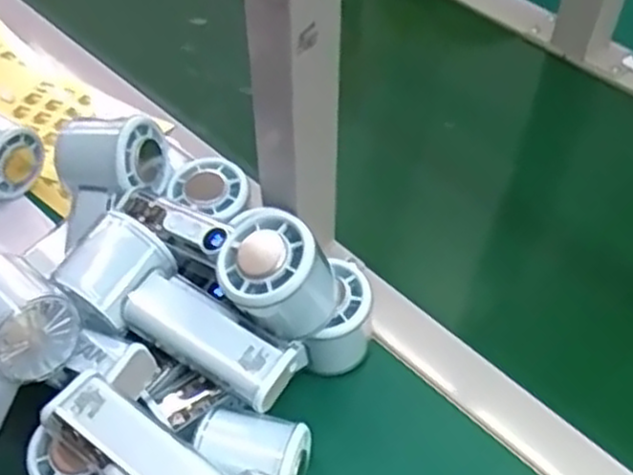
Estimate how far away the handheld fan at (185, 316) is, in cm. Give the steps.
Edges: (76, 247), (276, 399)
True span: about 15.0 cm
Span in pixels = sqrt((276 - 76)^2 + (399 - 247)^2) = 251 px
Focal length: about 770 px
Depth = focal length * true span / span in pixels = 770 * 15.0 / 251 = 46.0 cm
